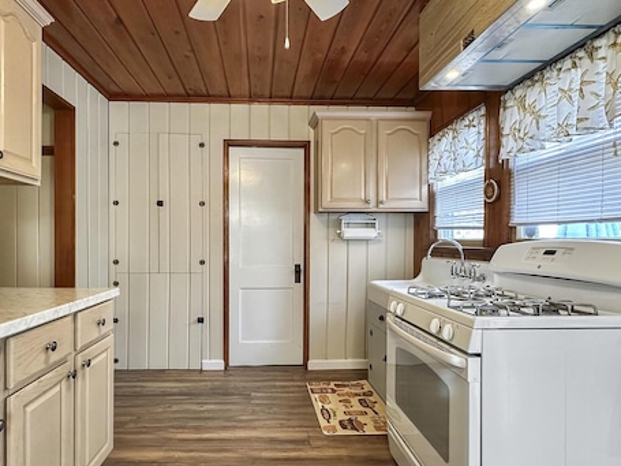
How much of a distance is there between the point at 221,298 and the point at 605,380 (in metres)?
2.77

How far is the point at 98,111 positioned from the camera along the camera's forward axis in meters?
3.19

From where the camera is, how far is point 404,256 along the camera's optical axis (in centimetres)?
374

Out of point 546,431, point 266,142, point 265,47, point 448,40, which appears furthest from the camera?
point 266,142

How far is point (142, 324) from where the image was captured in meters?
3.38

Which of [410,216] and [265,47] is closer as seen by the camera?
[265,47]

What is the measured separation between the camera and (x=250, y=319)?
11.8 feet

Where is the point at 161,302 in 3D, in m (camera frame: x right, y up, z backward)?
(-1.35, -0.63, -3.41)

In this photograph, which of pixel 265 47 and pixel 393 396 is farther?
pixel 265 47

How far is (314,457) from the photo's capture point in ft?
7.00

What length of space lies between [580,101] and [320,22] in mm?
1385

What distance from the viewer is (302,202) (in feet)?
12.1

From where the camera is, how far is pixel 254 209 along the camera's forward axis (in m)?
3.62

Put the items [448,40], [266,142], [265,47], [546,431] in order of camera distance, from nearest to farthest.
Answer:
[546,431] < [448,40] < [265,47] < [266,142]

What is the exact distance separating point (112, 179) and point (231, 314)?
1.62 meters

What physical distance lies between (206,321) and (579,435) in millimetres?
2797

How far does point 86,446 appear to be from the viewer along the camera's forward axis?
159 cm

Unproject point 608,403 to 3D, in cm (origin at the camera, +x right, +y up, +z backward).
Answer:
(100, -58, -141)

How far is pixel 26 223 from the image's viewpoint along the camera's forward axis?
9.28ft

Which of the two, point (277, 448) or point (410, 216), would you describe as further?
point (410, 216)

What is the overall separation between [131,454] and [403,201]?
268 centimetres

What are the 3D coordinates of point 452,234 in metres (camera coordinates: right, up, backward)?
(1.07, -0.02, -3.14)

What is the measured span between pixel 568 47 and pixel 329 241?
2219mm
